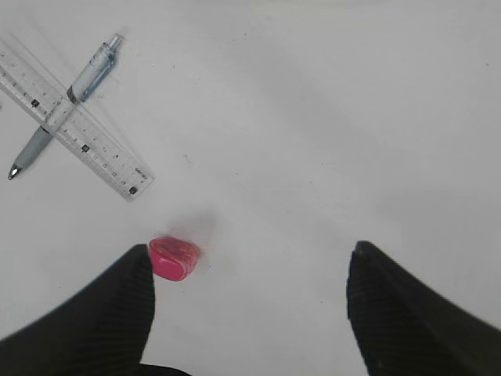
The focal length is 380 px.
Would reaching the pen near (102, 63) require the gripper fingertips to move farther than 0.2 m in a straight line? (Y/N)
Answer: Y
In the direction the gripper is pointing, would moving 0.3 m leave the fingertips short of the ruler near (51, 109)? (Y/N)
Answer: N
Tell me: which way should the gripper move sideways to avoid the ruler near (51, 109), left or right?
Answer: right
